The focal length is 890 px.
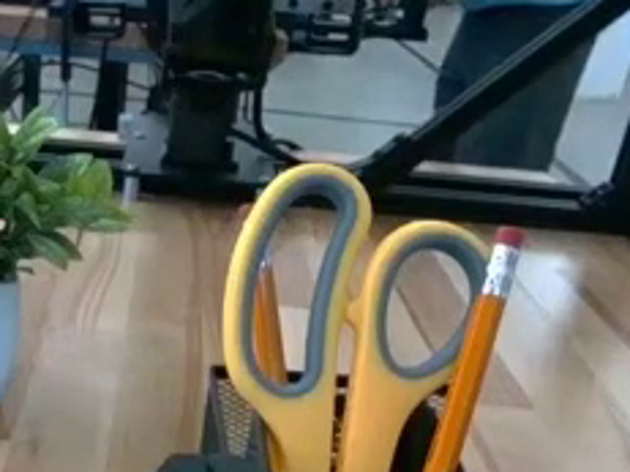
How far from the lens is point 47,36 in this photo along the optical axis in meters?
1.69

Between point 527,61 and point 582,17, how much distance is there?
0.05m

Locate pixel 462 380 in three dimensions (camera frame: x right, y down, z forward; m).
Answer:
(0.038, 0.039, 0.243)

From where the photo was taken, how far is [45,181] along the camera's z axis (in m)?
0.35

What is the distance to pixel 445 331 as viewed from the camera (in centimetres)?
56.5

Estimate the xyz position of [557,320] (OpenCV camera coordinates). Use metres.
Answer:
(0.153, 0.057, 0.611)

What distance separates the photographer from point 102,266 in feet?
1.89

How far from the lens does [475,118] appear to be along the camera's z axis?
75.4cm

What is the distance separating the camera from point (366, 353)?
0.791 ft

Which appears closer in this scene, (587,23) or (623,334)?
(623,334)

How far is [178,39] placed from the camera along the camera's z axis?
689 millimetres

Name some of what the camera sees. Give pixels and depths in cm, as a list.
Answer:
- orange pencil [462,394]: 24.2 cm

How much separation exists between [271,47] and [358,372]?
1.636 feet

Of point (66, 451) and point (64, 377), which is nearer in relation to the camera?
point (66, 451)

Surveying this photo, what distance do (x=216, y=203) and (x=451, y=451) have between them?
20.16 inches

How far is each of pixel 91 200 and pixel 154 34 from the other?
35.5 cm

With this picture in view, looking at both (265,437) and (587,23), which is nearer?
(265,437)

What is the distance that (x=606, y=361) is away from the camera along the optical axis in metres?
0.56
